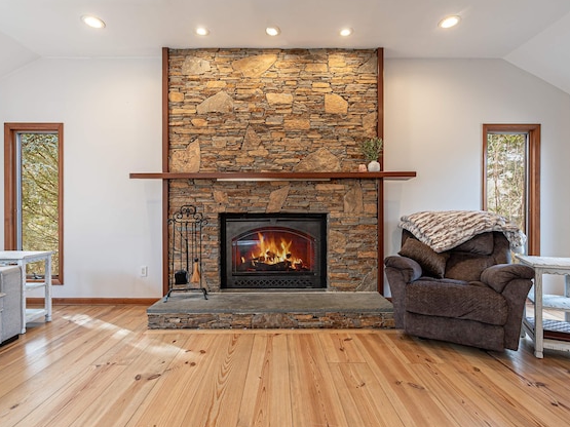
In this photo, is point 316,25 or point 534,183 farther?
point 534,183

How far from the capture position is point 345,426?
4.68 ft

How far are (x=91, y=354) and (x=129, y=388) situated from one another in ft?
2.16

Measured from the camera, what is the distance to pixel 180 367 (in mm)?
1974

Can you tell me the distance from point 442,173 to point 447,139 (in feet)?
1.30

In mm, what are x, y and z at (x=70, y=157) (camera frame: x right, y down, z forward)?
(-2387, -623, 3259)

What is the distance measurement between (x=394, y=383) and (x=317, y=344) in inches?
26.5

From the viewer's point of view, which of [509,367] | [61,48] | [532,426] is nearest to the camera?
[532,426]

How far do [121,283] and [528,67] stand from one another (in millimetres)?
5109

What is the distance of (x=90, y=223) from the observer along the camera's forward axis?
327 centimetres

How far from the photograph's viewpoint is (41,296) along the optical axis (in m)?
3.29

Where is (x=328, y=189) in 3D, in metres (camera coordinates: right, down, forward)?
(0.46, -0.26, 3.21)

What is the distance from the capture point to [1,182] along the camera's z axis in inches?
128

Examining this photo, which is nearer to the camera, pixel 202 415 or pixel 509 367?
pixel 202 415

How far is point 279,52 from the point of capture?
318cm

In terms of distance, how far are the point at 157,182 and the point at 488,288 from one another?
3223 mm

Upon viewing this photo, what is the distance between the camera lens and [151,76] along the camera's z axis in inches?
129

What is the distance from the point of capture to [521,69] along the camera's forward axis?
3.36 meters

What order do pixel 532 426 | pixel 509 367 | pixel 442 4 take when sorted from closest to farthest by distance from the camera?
1. pixel 532 426
2. pixel 509 367
3. pixel 442 4

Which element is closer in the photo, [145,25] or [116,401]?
[116,401]

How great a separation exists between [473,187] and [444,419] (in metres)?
2.63

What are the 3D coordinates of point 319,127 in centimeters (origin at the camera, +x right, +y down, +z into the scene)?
(38, -93, 320)

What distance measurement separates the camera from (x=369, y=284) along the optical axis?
126 inches
